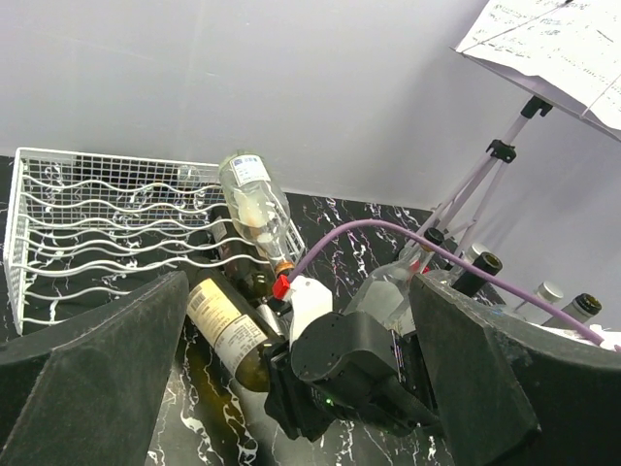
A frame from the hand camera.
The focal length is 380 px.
How wide is the label near (248, 169), for grasping purposes, in m? Reply in plain English. That'd be about 0.05 m.
